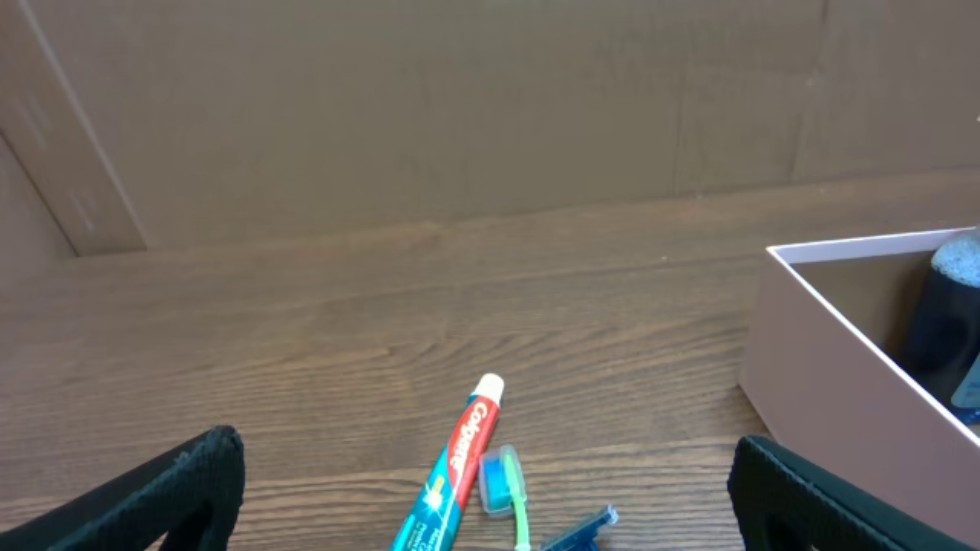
To land the fingertips on the tube located at (434, 527), translate the gripper one inch to the left, six inches down and four inches forward.
In this image, the blue bottle located at (940, 354) sits on the gripper's right.
The fingertips would draw level with the blue bottle located at (940, 354) after a forward move of six inches.
